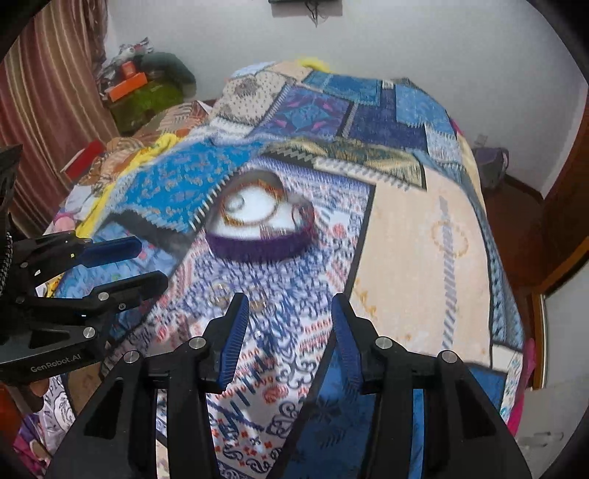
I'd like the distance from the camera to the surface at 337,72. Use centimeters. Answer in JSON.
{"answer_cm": 108}
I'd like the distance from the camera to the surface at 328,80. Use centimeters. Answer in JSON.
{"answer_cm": 63}
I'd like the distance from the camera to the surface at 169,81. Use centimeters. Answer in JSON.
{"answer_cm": 121}
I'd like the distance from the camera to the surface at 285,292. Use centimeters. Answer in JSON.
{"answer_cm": 19}
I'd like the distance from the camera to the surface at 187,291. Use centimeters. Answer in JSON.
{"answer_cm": 19}
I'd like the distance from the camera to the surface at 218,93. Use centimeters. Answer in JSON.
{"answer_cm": 140}
